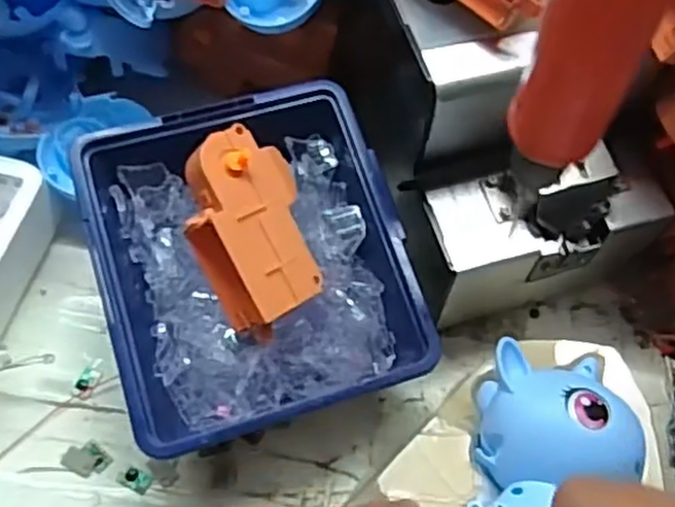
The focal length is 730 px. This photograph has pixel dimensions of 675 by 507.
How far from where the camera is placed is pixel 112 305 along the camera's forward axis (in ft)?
1.139

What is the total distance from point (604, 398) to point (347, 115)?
7.55 inches

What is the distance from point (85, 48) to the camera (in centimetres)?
42.1

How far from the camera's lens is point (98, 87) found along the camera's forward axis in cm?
44.7

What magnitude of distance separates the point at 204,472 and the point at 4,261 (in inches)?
5.87

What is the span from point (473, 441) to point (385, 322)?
0.077m

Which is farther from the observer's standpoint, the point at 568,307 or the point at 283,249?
the point at 568,307

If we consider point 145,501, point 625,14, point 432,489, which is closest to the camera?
point 625,14

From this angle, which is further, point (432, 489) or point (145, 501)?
point (145, 501)

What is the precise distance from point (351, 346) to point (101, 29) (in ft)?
0.774

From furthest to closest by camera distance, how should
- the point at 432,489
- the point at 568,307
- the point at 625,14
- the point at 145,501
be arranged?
the point at 568,307 > the point at 145,501 > the point at 432,489 > the point at 625,14

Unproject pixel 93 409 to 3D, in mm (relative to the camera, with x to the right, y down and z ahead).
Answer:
(-126, 81, 388)

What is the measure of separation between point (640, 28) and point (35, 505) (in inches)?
13.25

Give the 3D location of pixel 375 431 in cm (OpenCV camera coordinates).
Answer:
(2.0, 9.3, 38.5)

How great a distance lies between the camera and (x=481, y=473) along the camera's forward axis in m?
0.324

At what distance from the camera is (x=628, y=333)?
16.40 inches

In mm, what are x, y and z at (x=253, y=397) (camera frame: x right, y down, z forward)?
(-42, 72, 370)

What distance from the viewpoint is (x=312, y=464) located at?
37.6 cm

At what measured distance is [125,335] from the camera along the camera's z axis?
1.122 ft

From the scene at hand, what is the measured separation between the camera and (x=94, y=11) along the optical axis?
43.4 cm

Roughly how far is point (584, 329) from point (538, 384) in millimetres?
116

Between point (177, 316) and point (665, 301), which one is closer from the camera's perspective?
point (177, 316)

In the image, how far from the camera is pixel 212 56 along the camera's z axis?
470mm
